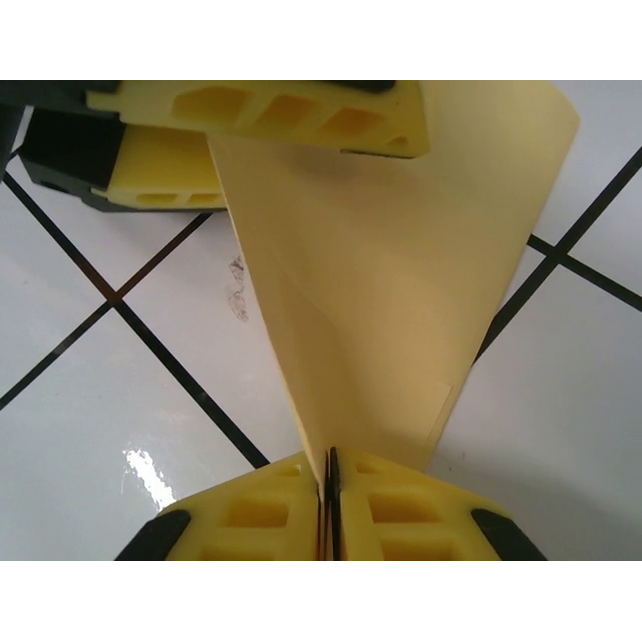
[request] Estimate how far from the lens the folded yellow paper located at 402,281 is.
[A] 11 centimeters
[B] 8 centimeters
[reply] [A]
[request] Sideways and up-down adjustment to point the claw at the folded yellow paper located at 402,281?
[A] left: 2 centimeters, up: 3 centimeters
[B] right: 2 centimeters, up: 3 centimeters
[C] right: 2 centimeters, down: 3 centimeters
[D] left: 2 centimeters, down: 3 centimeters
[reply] [B]
